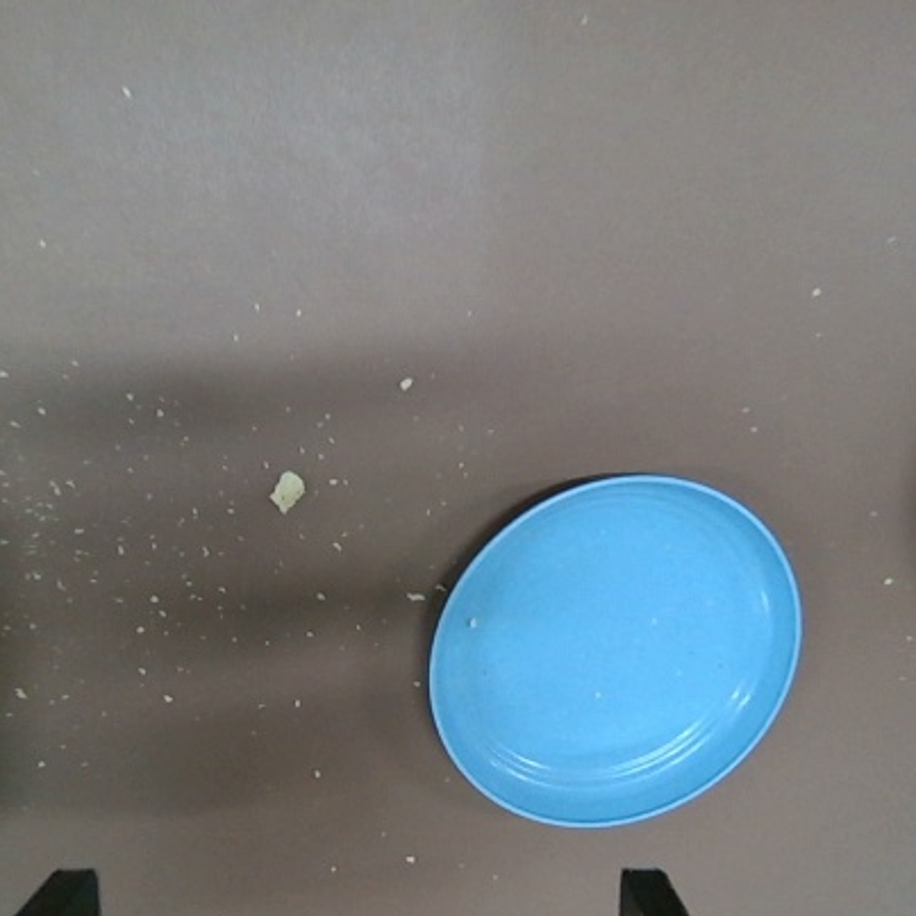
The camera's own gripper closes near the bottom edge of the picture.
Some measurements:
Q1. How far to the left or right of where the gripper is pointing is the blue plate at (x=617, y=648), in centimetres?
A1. Best guess: 11.6 cm right.

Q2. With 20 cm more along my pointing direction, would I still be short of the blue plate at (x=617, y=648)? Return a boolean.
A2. True

